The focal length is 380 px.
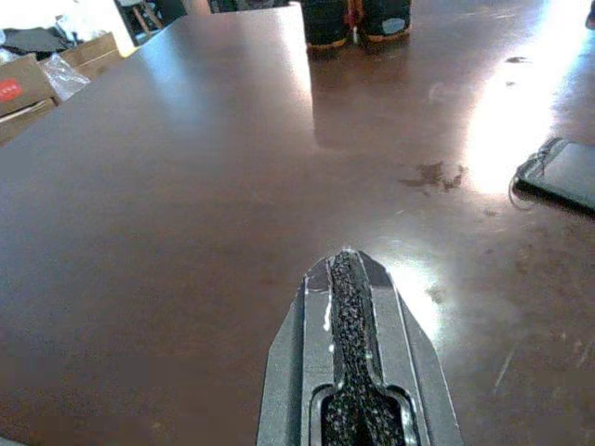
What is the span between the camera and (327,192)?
27.6 cm

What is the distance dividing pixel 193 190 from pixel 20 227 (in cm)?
14.4

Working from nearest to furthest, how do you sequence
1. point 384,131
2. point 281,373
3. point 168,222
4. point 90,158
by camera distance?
point 281,373, point 168,222, point 384,131, point 90,158

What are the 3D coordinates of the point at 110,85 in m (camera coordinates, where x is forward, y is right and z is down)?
(0.515, -0.255, -0.189)

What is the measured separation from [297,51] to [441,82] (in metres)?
0.201

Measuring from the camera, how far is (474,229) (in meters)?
0.229

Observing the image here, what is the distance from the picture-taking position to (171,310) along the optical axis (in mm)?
221

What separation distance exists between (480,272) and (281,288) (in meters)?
0.110

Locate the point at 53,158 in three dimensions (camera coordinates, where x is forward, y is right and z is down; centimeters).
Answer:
(38.7, -24.9, -6.7)

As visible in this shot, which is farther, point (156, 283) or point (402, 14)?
point (402, 14)

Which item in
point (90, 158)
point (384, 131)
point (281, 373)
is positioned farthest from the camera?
point (90, 158)

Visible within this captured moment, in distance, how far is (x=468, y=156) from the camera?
28.0 cm

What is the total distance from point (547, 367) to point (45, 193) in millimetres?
390

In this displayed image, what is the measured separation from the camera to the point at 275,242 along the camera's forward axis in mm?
249

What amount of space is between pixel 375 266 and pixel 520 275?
14.5 cm

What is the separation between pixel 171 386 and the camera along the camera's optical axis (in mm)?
187

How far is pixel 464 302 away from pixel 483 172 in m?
0.114

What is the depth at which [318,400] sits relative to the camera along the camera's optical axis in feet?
0.210

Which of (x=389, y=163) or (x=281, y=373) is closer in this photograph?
(x=281, y=373)

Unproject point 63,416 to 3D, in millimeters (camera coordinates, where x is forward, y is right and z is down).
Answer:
(185, -114, 94)

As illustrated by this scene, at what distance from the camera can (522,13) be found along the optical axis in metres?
0.464

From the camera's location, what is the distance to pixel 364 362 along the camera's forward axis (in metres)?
0.070
